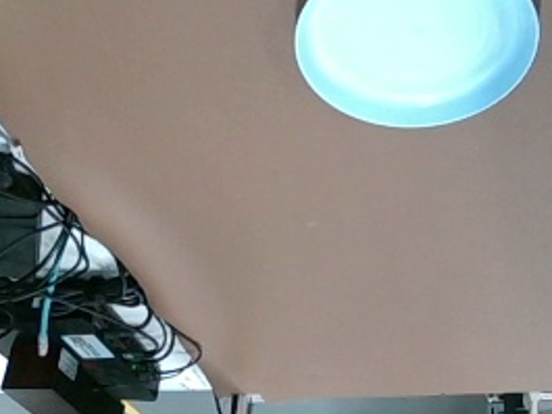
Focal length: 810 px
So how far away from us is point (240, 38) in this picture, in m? It's 0.678 m away.
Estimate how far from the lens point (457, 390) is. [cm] Looks like 121.3 cm.
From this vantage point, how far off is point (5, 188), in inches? 35.3 in.
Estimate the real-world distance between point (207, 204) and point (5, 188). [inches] Close to 8.9 in.
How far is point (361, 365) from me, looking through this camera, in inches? 46.2 in, roughly.
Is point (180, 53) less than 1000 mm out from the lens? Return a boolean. True
